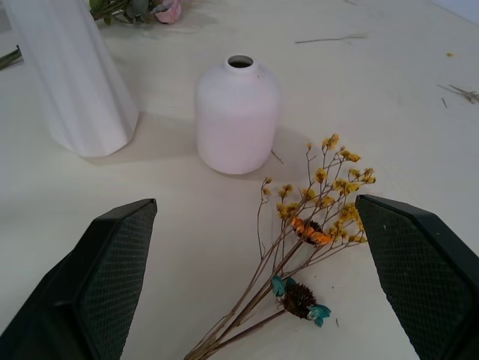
the shorter rounded white vase located at (238, 93) how wide
Round it. Tell me briefly.
Just about 7 cm.

Taking depth into account, what's the distance between the shorter rounded white vase located at (238, 93) and the tall vase located at (90, 109)? Round it. Tell me briefly.
Looks like 13 cm.

Give an estimate of the overall length of the shorter rounded white vase located at (238, 93). Round it. Answer in a sentence.
It's 10 cm long.

